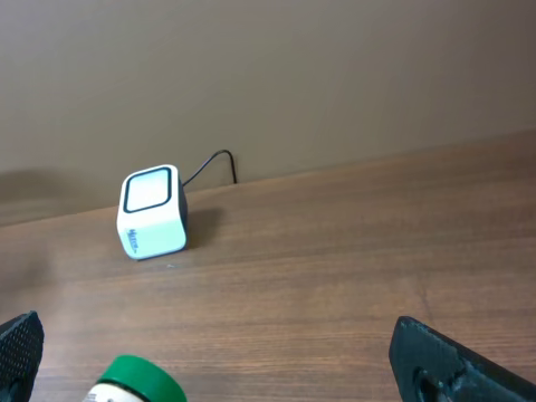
For alignment with the green cap, is a left correction of the hand required?
A. No
B. Yes
Answer: B
In gripper-forward terms, how far away is the green cap from the tips?
A. 22 cm
B. 10 cm
Answer: B
In the wrist cam, what up/down offset separates the end effector's pointing axis from the green cap?
A. up by 14 cm
B. down by 14 cm
Answer: B
